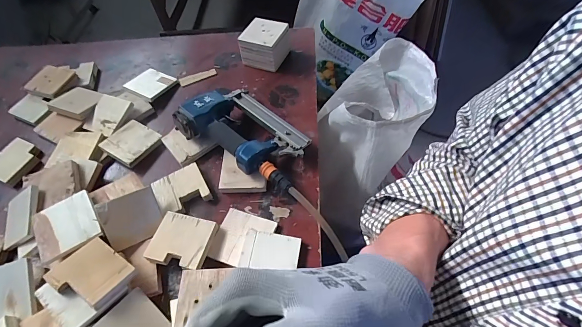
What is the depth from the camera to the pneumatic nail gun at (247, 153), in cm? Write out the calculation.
Opposite edges: (173, 114), (310, 143)
Actual span parallel to the image plane ~ 27.7 cm
Span in the image = sqrt((310 - 173)**2 + (143 - 114)**2) = 140 px
Focal length ~ 320 px
Depth = focal length * actual span / span in the image = 320 * 27.7 / 140 = 63.3 cm
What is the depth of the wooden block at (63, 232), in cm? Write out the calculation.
Opposite edges: (36, 242), (95, 212)
Actual span parallel to the image plane ~ 10.7 cm
Span in the image = sqrt((95 - 36)**2 + (242 - 212)**2) = 66 px
Depth = focal length * actual span / span in the image = 320 * 10.7 / 66 = 51.9 cm
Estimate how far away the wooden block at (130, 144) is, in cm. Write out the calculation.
Opposite edges: (113, 158), (149, 128)
Actual span parallel to the image plane ~ 9.7 cm
Span in the image = sqrt((149 - 113)**2 + (158 - 128)**2) = 47 px
Depth = focal length * actual span / span in the image = 320 * 9.7 / 47 = 66.0 cm
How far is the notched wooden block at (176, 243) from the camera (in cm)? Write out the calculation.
Opposite edges: (186, 214), (164, 265)
Actual span parallel to the image plane ~ 9.1 cm
Span in the image = sqrt((186 - 164)**2 + (265 - 214)**2) = 56 px
Depth = focal length * actual span / span in the image = 320 * 9.1 / 56 = 52.0 cm
